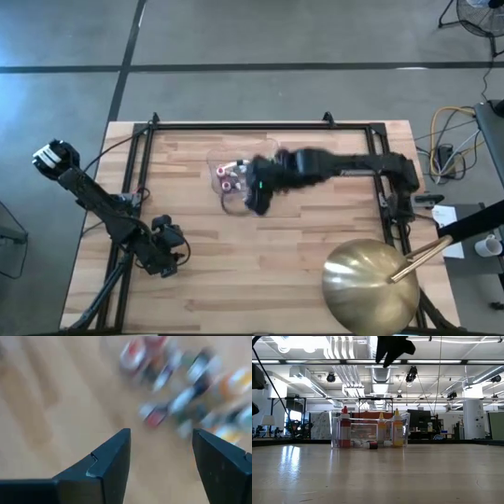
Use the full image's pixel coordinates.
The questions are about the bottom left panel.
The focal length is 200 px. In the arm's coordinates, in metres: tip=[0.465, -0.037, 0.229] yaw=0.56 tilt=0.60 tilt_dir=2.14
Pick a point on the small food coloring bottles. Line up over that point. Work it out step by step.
Small food coloring bottles: at (182, 399)
Going straight down, the gripper lands at: (154, 449)
Offset right in the image: about 0.052 m
Offset up in the image: about 0.088 m
Image right, in the arm's axes = (cos(yaw), sin(yaw)) = (cos(0.56), sin(0.56)) = (0.847, 0.531)
Image up, in the arm's axes = (-sin(yaw), cos(yaw)) = (-0.531, 0.847)
Move = offset right * image right + offset up * image up = 0.052 * (0.847, 0.531) + 0.088 * (-0.531, 0.847) = (-0.003, 0.102) m
Target = tip + move = (0.465, -0.037) + (-0.003, 0.102) = (0.462, 0.065) m
Length of the move = sqrt((-0.003)^2 + 0.102^2) = 0.102 m
Lined up before the move (within 0.02 m)? 0.102 >= 0.02, so no
